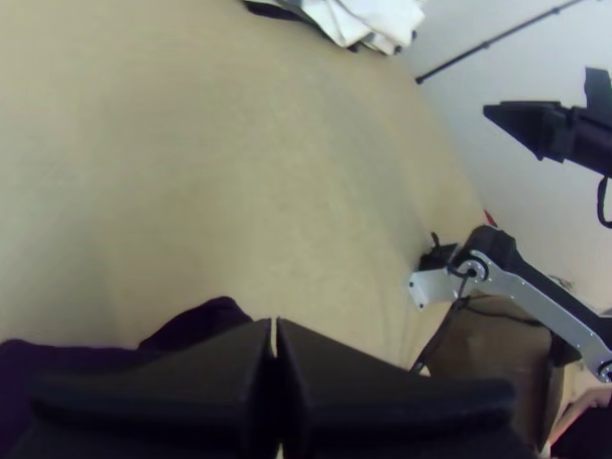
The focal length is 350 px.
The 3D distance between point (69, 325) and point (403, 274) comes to 409 millimeters.
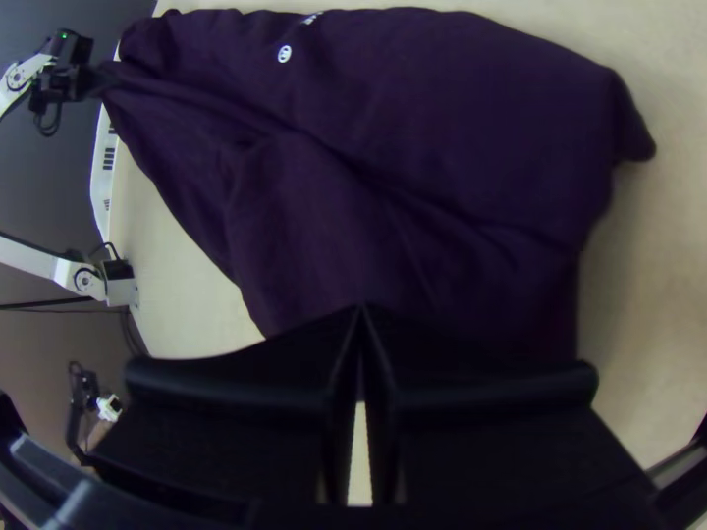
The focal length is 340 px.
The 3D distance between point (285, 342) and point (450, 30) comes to 145 millimeters.
